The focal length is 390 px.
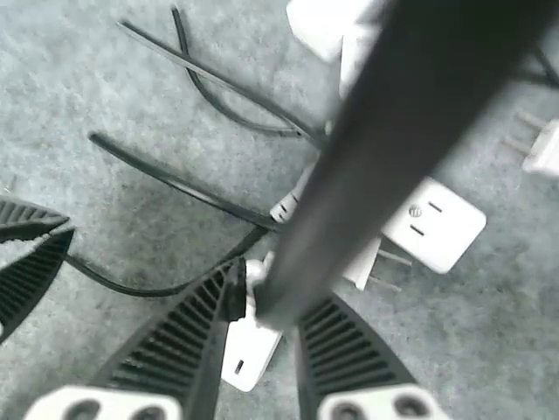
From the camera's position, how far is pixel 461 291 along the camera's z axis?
6.85 inches

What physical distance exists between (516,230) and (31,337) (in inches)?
9.57

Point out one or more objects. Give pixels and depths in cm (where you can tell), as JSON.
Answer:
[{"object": "thick black cable", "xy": [393, 122]}, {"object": "white two-prong plug", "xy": [366, 263]}, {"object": "slotted socket", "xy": [434, 223], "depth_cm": 16.4}]

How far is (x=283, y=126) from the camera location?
20.1 centimetres

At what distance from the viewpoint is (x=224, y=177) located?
20.2cm

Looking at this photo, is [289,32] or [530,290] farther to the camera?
[289,32]

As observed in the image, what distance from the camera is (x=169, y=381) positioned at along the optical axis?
80 mm

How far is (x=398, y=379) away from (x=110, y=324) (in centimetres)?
16.4

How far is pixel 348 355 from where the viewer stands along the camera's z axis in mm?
89

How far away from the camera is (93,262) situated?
0.676 feet

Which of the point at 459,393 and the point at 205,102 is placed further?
the point at 205,102

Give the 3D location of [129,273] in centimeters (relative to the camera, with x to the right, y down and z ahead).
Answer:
(-8.1, 3.2, 20.1)

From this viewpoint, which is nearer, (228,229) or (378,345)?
(378,345)

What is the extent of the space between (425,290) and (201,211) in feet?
0.375

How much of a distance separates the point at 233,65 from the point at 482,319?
0.174m

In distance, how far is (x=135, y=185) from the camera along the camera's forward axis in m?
0.209

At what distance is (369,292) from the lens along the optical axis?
181 millimetres

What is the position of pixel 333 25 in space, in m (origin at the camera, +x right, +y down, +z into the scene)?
(0.021, -0.086, 0.185)
